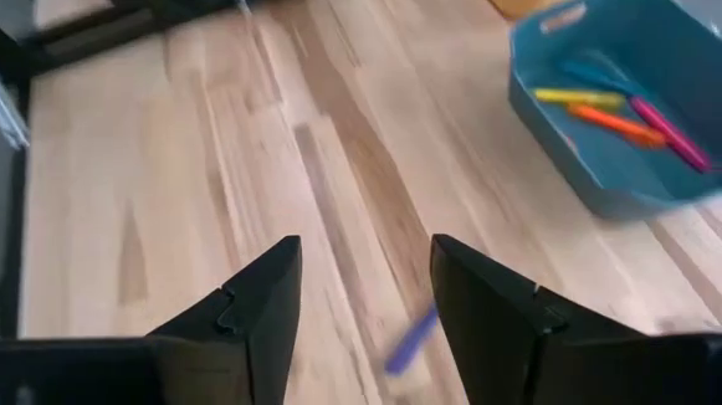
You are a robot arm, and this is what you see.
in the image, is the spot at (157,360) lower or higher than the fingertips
lower
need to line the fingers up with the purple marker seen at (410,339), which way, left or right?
right
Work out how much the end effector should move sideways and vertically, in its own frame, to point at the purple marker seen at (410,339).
right: 5.4 centimeters; down: 18.4 centimeters
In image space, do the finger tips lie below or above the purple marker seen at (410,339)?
above
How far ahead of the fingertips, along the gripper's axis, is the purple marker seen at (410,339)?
17.1 centimeters
